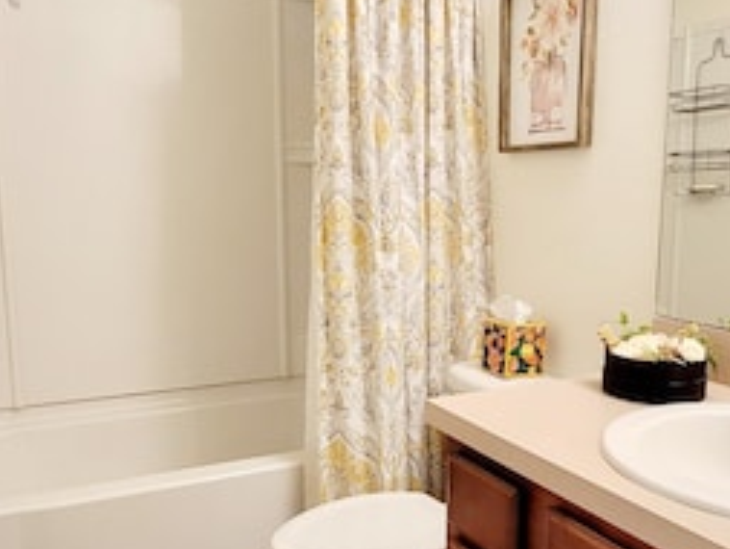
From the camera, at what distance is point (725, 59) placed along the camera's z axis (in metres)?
1.38

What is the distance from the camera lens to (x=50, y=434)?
2524 mm

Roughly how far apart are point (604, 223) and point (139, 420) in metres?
1.81

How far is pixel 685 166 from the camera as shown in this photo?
58.3 inches

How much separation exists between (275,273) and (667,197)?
65.4 inches

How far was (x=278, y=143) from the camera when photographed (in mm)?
2757

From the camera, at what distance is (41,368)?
253 cm

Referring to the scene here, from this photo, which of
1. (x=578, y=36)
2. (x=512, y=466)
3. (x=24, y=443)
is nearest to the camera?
(x=512, y=466)

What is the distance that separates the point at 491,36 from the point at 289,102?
972mm

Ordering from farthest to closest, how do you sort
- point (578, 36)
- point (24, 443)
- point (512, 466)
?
1. point (24, 443)
2. point (578, 36)
3. point (512, 466)

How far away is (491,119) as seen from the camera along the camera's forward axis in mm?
2065

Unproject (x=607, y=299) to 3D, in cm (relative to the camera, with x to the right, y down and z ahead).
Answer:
(60, 6, 171)

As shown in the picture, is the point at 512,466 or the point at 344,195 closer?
the point at 512,466

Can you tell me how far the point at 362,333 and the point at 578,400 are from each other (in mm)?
820

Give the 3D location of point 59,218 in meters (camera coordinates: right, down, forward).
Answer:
(-1.03, -0.19, 2.51)

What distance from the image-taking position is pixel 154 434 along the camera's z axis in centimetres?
268

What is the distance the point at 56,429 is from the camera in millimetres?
2533

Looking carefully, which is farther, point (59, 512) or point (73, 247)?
point (73, 247)

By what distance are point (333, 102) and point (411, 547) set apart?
1.11 metres

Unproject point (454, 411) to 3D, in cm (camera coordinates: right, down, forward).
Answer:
(16, 23, 120)

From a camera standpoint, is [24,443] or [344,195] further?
[24,443]

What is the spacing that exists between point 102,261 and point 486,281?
53.8 inches

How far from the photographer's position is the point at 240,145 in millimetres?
2715
